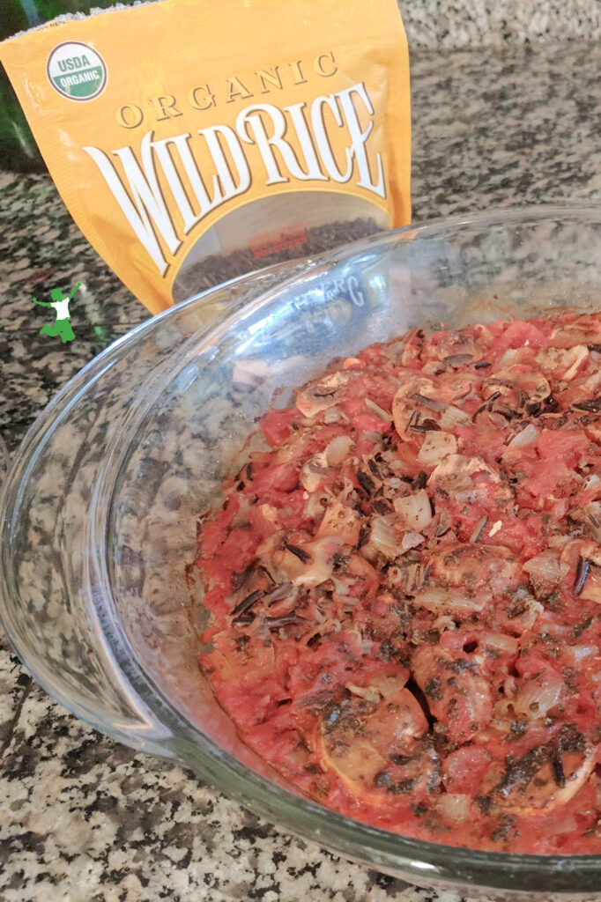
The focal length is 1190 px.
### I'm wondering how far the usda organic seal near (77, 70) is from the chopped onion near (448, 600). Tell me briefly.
Straight line: 25.0 cm.

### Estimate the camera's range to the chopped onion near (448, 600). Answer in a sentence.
The chopped onion near (448, 600) sits about 40.8 cm away.

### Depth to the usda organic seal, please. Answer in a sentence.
That's 46.6 cm.

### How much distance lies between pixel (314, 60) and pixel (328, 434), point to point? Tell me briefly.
Roughly 16.1 cm in a straight line.

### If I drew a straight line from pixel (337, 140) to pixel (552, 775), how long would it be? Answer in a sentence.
The distance is about 29.4 cm.

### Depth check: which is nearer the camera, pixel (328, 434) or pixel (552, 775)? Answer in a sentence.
Pixel (552, 775) is nearer.

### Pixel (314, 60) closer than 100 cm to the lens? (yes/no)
Yes

